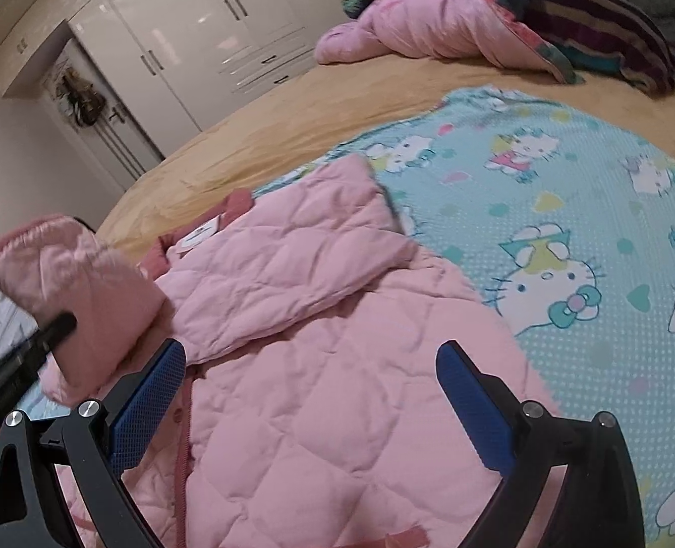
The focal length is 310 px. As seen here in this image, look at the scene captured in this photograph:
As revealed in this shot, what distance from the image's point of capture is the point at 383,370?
19.9cm

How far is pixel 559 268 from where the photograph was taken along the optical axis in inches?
8.39

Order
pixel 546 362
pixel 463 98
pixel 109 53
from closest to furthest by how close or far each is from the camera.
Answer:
1. pixel 546 362
2. pixel 463 98
3. pixel 109 53

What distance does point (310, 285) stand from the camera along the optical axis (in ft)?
0.885

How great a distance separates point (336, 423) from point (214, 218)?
16.64 inches

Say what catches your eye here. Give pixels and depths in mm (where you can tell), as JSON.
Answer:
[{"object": "patterned sheet", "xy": [566, 209], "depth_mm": 244}, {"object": "pink jacket", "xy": [314, 370], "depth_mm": 226}, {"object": "bed", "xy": [264, 128]}]

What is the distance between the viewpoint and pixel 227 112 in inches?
85.88

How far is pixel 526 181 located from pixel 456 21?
1.679 ft

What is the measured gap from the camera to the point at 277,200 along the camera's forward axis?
0.350 meters

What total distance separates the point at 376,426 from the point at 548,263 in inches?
7.60

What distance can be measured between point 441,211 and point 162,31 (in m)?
2.618

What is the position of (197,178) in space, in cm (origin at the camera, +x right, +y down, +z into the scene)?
(-41.4, -28.5, 82.6)

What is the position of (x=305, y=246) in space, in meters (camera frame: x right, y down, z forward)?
(-0.031, -0.027, 0.301)

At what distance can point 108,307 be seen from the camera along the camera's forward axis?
22.0 centimetres

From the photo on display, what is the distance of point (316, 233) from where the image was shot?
0.307 metres

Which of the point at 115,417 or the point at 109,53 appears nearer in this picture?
the point at 115,417

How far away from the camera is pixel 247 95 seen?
2143 mm

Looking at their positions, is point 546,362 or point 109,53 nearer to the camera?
point 546,362
